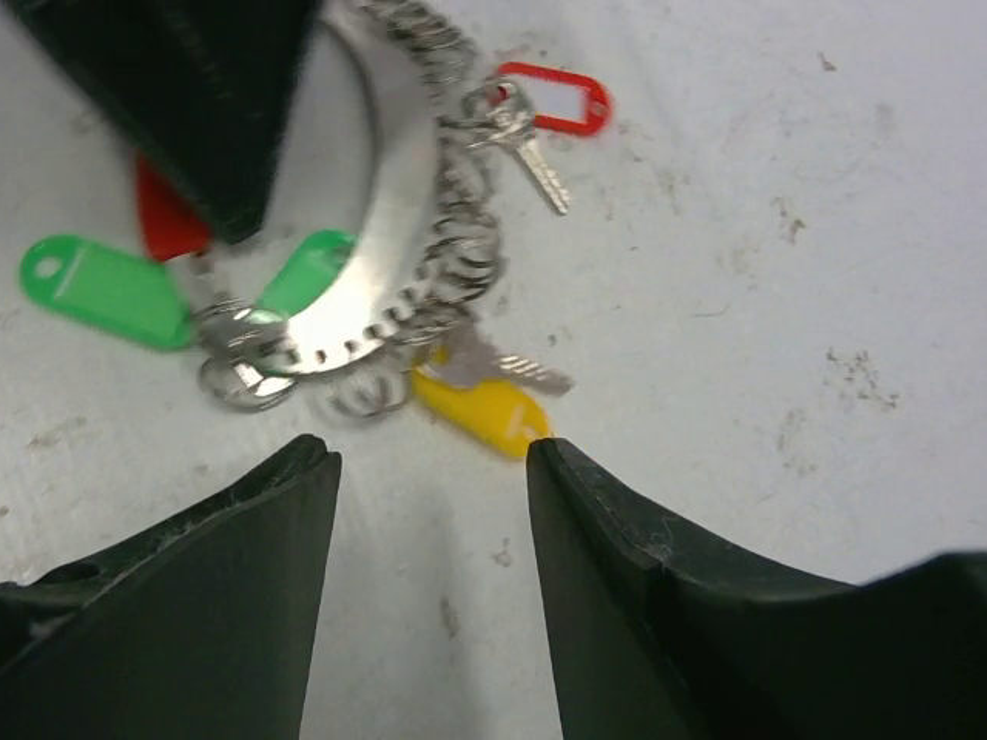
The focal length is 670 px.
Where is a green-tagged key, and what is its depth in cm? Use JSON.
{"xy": [101, 285], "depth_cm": 17.7}
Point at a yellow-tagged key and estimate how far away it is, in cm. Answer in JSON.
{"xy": [491, 409], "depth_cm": 20.2}
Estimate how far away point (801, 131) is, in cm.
28.9
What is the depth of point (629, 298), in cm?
23.6
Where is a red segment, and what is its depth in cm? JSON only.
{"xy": [173, 230], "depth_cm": 18.7}
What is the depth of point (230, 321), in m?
0.19
